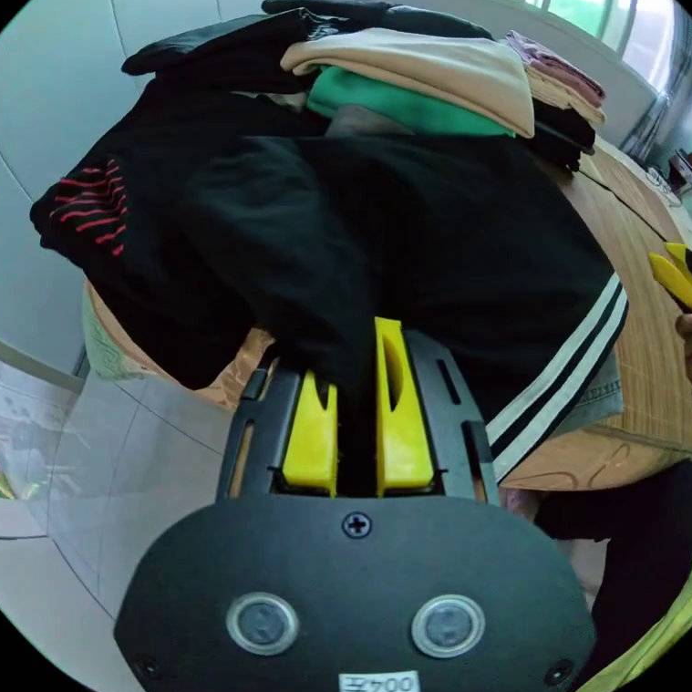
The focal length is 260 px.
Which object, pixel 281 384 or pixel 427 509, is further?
pixel 281 384

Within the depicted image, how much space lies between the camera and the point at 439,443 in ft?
0.228

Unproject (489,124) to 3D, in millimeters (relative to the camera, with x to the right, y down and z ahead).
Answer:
(126, -193, 151)

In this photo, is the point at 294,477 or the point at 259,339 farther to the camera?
the point at 259,339

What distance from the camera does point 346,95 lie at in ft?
0.530

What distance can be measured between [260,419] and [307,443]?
17 mm

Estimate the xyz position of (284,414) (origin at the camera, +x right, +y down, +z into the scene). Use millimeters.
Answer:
(-19, 21, 78)

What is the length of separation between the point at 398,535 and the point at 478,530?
0.71 inches

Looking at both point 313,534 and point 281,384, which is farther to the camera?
point 281,384

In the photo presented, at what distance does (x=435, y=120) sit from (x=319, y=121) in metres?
0.109

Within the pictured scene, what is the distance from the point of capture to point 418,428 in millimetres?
74

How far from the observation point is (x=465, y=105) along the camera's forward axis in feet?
0.478

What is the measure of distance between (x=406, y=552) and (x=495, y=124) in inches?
11.29

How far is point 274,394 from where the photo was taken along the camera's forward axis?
84mm

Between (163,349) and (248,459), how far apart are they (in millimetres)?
130

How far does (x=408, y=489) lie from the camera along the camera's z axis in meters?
0.063

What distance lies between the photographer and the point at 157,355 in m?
0.150

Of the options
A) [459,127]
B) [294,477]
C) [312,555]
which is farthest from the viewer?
[459,127]

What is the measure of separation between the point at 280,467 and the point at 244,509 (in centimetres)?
1.6

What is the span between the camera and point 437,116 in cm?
15.8

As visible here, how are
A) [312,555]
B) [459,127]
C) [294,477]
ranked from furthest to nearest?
[459,127], [294,477], [312,555]

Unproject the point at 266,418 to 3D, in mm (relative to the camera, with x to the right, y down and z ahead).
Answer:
(-25, 23, 77)

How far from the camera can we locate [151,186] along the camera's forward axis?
0.390 ft
